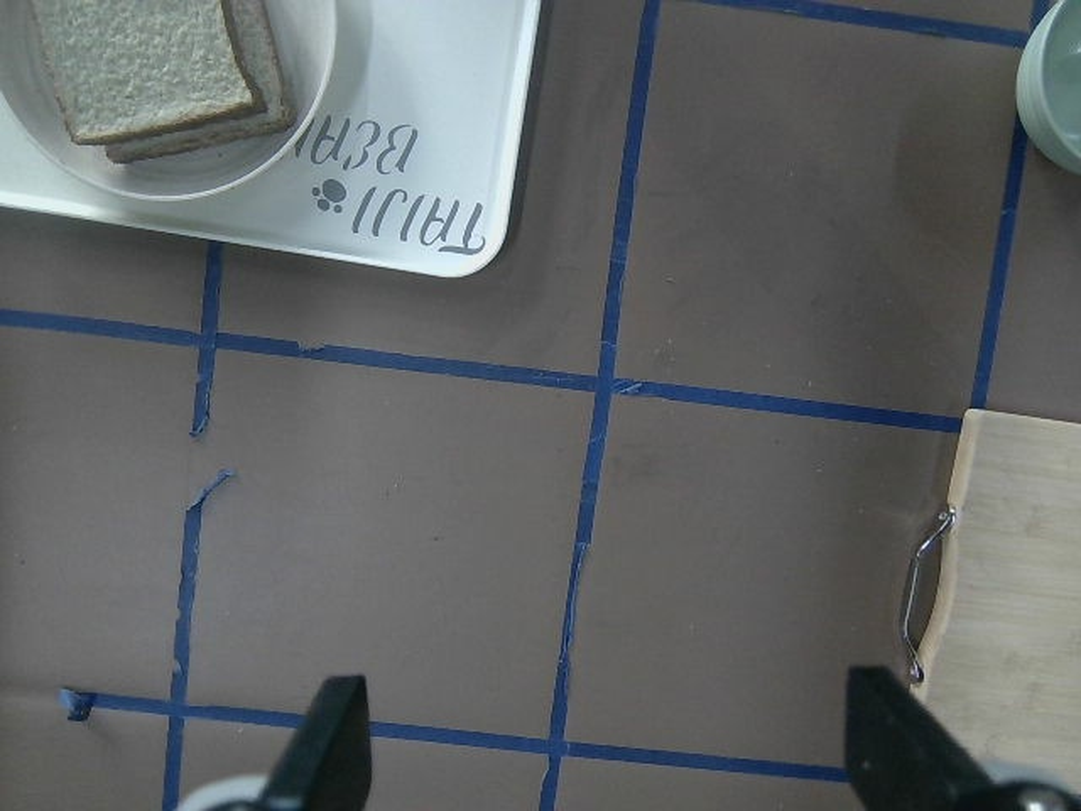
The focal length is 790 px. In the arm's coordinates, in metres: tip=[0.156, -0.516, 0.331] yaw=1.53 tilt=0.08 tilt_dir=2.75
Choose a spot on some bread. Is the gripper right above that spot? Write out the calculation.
Bread: pixel (134, 59)
Going straight down, the gripper lands at: (550, 480)
Gap right in the picture ≈ -0.221 m
Gap up in the picture ≈ 0.239 m
Picture right, in the arm's axes = (cos(yaw), sin(yaw)) = (cos(1.53), sin(1.53)) = (0.041, 0.999)
Picture up, in the arm's axes = (-sin(yaw), cos(yaw)) = (-0.999, 0.041)
Move = gap right × picture right + gap up × picture up = -0.221 × (0.041, 0.999) + 0.239 × (-0.999, 0.041) = (-0.248, -0.211) m
New position = tip + move = (0.156, -0.516) + (-0.248, -0.211) = (-0.092, -0.727) m
Distance to move = √((-0.248)² + (-0.211)²) = 0.326 m
Lined up (within 0.02 m)? 0.326 ≥ 0.02, so no
